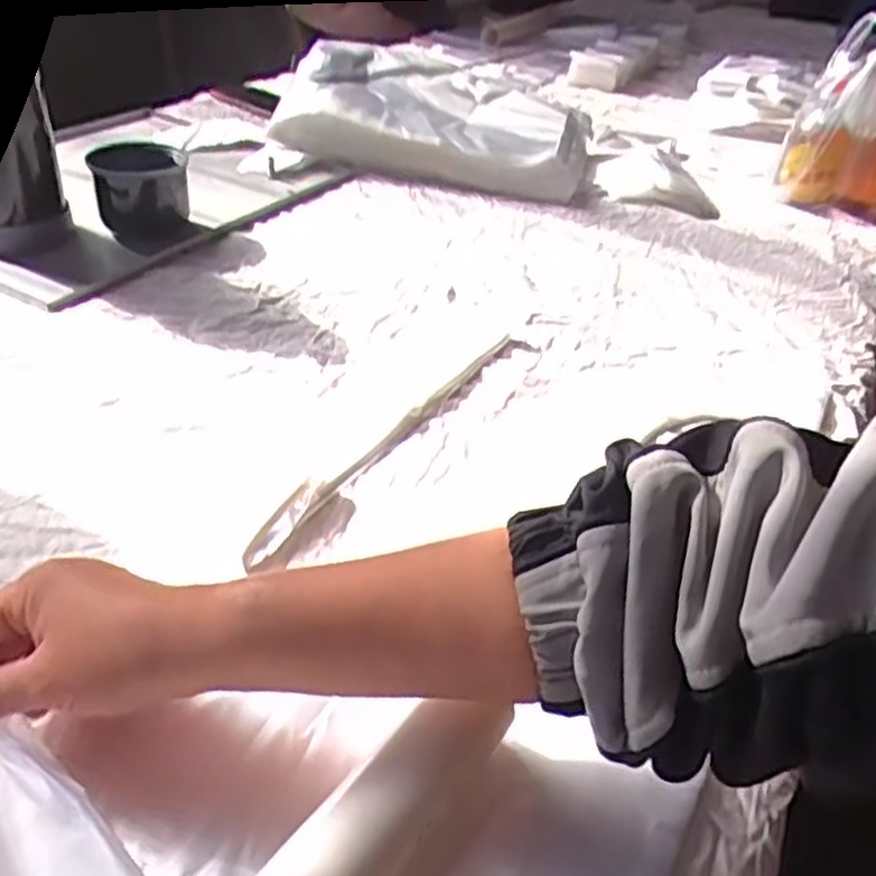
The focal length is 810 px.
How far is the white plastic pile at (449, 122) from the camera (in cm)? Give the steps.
Opposite edges: (280, 97), (586, 159)
Real size ~ 39.7 cm
Apparent size = sqrt((586 - 280)**2 + (159 - 97)**2) = 312 px
Distance from the camera = focal length * real size / apparent size = 810 * 39.7 / 312 = 103.1 cm
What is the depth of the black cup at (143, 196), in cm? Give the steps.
Opposite edges: (137, 140), (137, 251)
Real size ~ 10.8 cm
Apparent size = 251 - 140 = 111 px
Distance from the camera = focal length * real size / apparent size = 810 * 10.8 / 111 = 78.8 cm
